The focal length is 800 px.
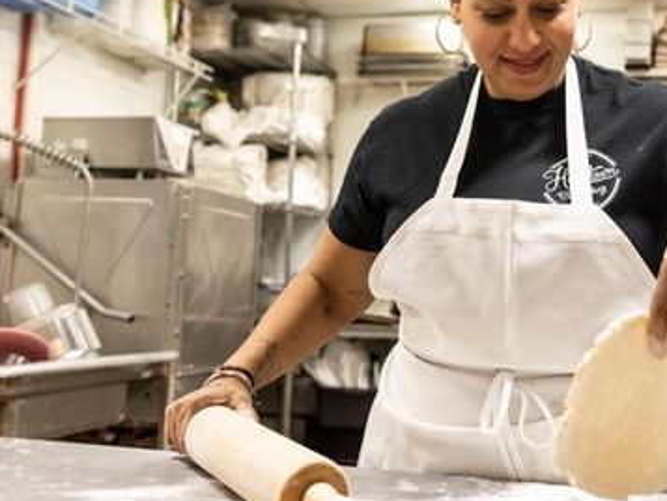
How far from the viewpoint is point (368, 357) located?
4.16 metres

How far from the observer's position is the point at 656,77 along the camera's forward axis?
4013 mm

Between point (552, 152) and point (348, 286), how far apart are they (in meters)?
0.50

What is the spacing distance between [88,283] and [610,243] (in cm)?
245

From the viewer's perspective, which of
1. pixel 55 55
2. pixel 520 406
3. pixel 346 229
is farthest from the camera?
pixel 55 55

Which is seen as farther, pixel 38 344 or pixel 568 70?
pixel 38 344

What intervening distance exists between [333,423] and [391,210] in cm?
282

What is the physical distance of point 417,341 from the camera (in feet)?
4.64

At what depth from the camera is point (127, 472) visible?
1.21 m

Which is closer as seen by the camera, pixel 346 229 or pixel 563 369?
pixel 563 369

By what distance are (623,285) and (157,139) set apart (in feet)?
8.02

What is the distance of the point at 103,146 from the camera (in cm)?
342

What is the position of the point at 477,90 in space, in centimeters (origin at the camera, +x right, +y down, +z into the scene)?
(27, -30, 145)

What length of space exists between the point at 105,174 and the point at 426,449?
8.37 feet

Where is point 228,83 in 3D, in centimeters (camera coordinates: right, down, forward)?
(-61, -100, 494)

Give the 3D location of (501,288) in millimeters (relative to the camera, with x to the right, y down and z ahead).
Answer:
(279, 63, 1304)

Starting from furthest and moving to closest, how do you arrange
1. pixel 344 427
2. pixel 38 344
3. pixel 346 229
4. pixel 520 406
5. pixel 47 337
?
pixel 344 427 → pixel 47 337 → pixel 38 344 → pixel 346 229 → pixel 520 406

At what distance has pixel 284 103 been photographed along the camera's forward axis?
4.43 meters

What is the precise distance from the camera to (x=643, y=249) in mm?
1262

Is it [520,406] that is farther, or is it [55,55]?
[55,55]

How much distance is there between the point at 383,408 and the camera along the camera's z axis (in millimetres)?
1419

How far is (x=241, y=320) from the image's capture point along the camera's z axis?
154 inches

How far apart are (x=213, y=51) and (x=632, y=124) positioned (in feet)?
11.3
